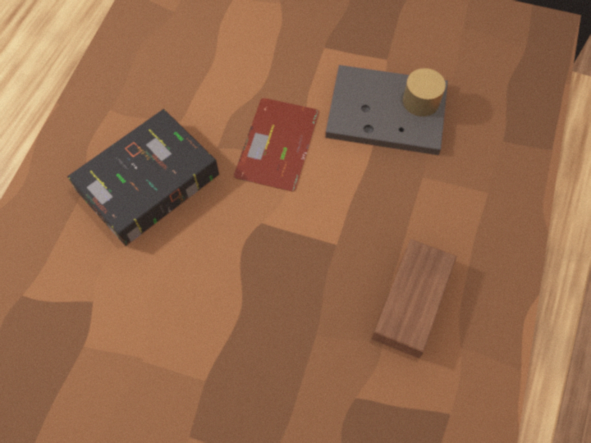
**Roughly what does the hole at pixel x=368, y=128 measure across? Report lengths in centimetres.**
around 0.9 centimeters

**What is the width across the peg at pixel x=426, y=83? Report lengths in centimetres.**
around 3.2 centimeters

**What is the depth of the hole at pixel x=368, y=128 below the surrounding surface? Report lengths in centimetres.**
around 0.4 centimeters

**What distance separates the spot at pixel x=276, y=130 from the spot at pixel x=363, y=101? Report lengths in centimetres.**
around 8.1 centimeters

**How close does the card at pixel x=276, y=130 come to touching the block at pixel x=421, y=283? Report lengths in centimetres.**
around 10.4 centimeters

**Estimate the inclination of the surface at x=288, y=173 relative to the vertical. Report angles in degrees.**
around 90 deg

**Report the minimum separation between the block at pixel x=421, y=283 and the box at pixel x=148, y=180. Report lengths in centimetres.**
around 16.7 centimeters

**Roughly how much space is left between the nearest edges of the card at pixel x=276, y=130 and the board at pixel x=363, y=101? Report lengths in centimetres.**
around 1.0 centimeters

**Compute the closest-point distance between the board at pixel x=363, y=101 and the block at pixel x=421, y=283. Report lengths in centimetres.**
around 9.2 centimeters

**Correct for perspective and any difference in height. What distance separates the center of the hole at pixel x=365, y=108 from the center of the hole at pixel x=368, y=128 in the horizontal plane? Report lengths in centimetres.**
around 2.2 centimeters

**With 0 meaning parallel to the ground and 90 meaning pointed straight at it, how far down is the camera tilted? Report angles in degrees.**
around 64 deg

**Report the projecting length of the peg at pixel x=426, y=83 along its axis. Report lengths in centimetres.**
around 2.5 centimeters

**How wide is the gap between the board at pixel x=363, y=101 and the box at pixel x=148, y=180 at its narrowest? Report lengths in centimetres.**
around 9.7 centimeters

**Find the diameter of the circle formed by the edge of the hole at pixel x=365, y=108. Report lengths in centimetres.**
around 0.8 centimeters

